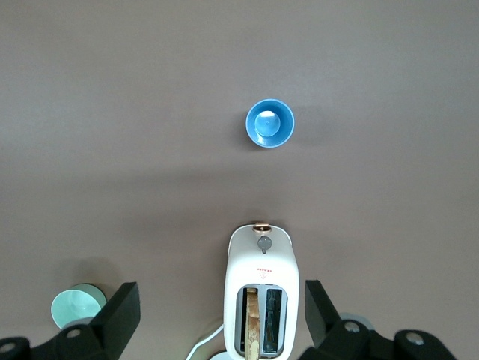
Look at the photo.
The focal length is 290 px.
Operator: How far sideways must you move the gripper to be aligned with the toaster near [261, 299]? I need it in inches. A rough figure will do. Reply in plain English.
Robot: About 2 in to the right, I think.
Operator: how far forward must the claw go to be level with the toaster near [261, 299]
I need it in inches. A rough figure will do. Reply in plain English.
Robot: Roughly 13 in.
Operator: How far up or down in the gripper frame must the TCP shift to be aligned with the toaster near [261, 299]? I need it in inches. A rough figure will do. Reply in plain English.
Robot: 8 in down relative to the gripper axis.
